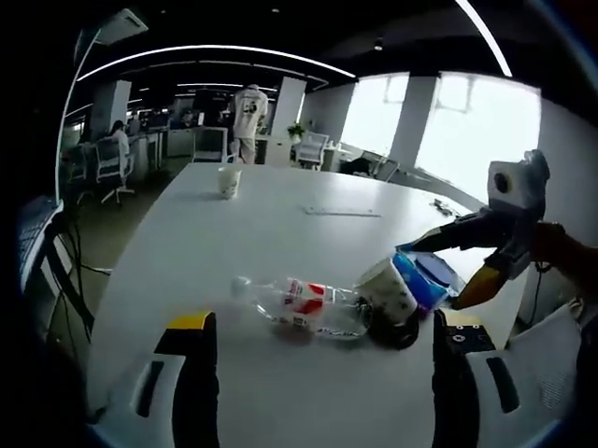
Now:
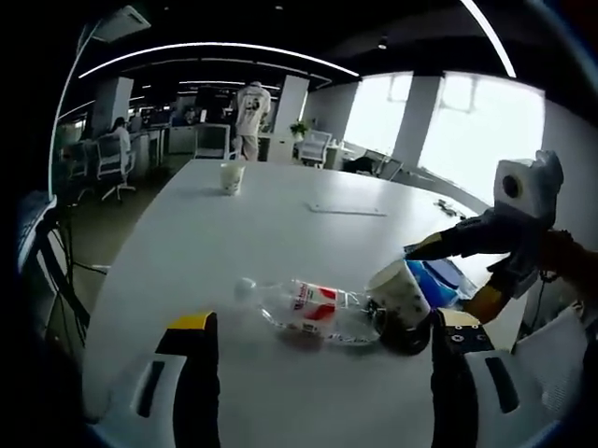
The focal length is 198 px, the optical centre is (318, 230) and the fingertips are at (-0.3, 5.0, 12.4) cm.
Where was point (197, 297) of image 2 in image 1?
[195, 295]
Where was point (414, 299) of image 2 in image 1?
[400, 295]
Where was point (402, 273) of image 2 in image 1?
[387, 272]
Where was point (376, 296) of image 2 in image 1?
[363, 292]
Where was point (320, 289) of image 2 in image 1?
[309, 285]
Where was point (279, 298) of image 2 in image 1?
[272, 294]
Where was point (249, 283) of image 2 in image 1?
[243, 280]
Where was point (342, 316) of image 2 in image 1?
[330, 311]
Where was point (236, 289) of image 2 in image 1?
[232, 287]
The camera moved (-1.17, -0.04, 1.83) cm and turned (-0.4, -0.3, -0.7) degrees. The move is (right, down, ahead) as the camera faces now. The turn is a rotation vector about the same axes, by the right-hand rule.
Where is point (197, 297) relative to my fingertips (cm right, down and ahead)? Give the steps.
Match in image 1: (195, 295)
Lens distortion: too large to triangulate
Depth ≈ 21.4 cm
Right of the camera ≈ -16.0 cm
Down from the camera ≈ 8.8 cm
From the fingertips = (right, down, depth) − fingertips = (-16.0, 8.8, 21.4) − (-0.3, 5.0, 12.4) = (-15.7, 3.8, 9.0) cm
Would closing now pinch that exact spot? no
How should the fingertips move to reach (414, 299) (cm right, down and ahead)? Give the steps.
Match in image 1: (400, 295)
Lens distortion: too large to triangulate
Depth ≈ 21.7 cm
Right of the camera ≈ 11.9 cm
Down from the camera ≈ 8.6 cm
From the fingertips = (right, down, depth) − fingertips = (11.9, 8.6, 21.7) − (-0.3, 5.0, 12.4) = (12.2, 3.6, 9.3) cm
Would closing now pinch that exact spot? no
